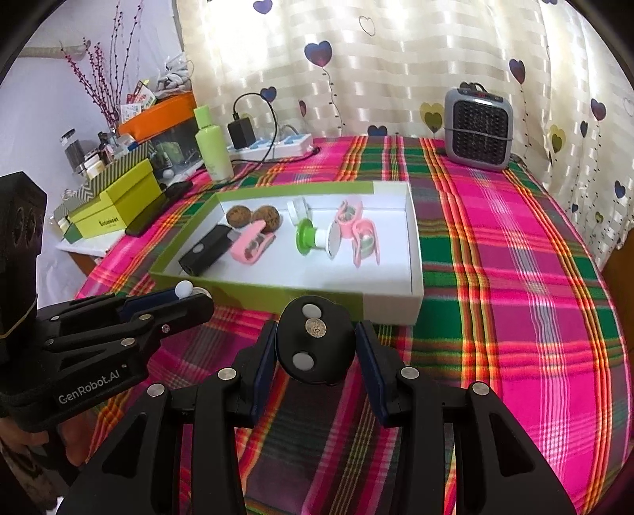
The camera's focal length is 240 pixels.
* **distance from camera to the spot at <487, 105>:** 230 mm
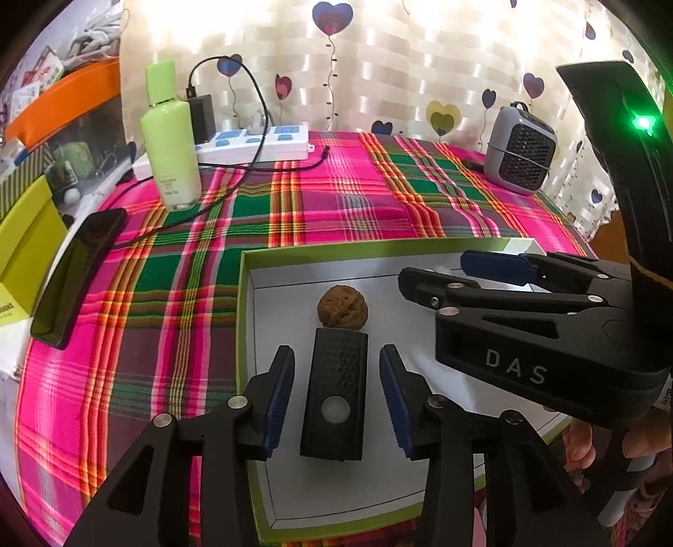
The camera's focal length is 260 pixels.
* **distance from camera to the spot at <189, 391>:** 120 mm
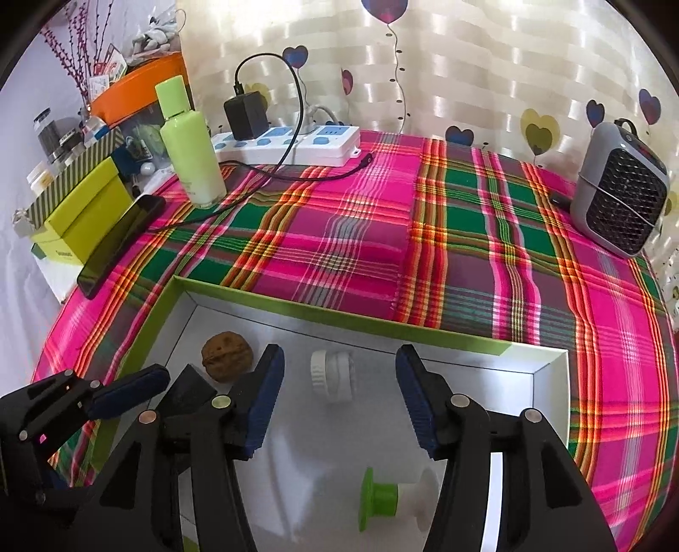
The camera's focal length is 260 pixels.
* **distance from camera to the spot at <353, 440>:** 115 mm
